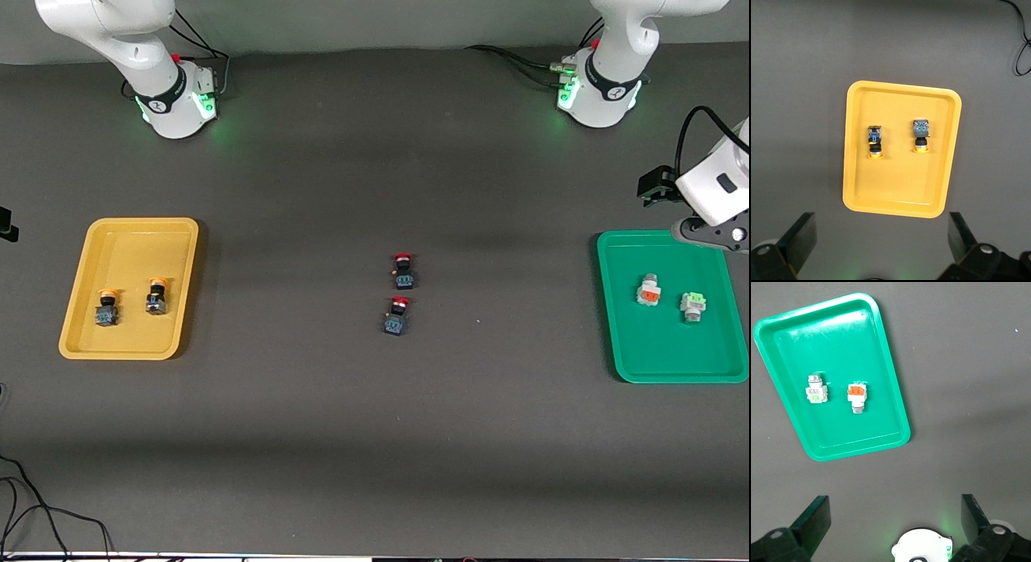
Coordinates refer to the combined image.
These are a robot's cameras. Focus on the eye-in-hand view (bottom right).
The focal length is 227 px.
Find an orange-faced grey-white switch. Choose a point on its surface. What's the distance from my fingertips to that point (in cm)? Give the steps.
Where the fingertips would meet: at (896, 509), depth ~ 16.4 cm
Orange-faced grey-white switch: at (857, 396), depth ~ 49.5 cm
Ahead = object depth - fingertip depth = 49.5 - 16.4 = 33.1 cm
Right of the fingertips ~ -10.7 cm
Down from the fingertips ~ -12.3 cm
Total distance = sqrt(ahead**2 + right**2 + down**2) = sqrt(33.1**2 + (-10.7)**2 + (-12.3)**2) = 36.9 cm
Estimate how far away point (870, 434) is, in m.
0.56
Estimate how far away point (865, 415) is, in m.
0.54
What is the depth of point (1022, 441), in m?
0.56
